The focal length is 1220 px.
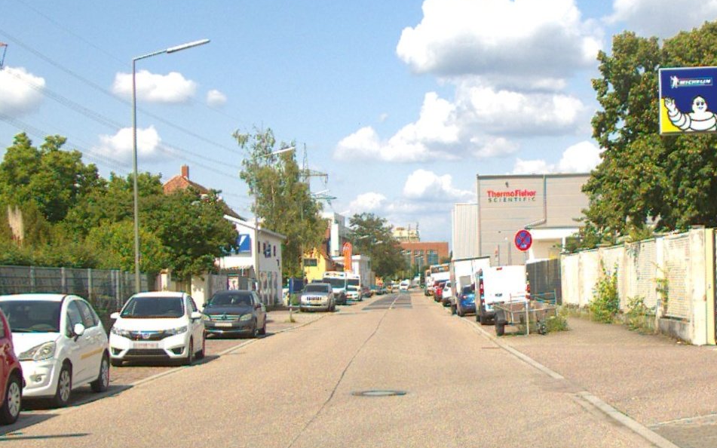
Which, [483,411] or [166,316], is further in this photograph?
[166,316]

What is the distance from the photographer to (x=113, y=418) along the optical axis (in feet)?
50.0

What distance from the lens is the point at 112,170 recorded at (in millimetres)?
59539

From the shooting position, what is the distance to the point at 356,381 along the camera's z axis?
19198mm

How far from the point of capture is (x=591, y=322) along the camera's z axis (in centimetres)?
3583

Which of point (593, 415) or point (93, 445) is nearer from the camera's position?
point (93, 445)

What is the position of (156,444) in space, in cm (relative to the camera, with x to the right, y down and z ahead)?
(-208, 217, 1261)

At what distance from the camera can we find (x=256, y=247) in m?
70.7

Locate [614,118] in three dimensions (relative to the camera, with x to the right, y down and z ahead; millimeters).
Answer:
(11761, -4628, 55495)

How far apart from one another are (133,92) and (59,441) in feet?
87.3

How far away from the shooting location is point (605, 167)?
2212 inches

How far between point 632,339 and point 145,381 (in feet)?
41.0

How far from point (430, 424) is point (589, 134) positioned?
45.5 m

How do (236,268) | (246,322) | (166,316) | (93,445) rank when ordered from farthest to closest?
(236,268)
(246,322)
(166,316)
(93,445)

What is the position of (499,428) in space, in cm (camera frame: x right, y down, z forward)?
(151, 210, 1293)

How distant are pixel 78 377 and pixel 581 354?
1100 centimetres

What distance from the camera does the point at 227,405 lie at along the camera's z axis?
16.5 metres

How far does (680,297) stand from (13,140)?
38.2m

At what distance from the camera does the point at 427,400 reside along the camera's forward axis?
16090mm

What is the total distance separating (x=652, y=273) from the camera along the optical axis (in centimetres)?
3207

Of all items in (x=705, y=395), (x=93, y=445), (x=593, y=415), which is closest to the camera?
(x=93, y=445)

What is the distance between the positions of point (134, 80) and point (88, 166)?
61.1 feet

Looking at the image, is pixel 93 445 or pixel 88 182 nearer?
pixel 93 445
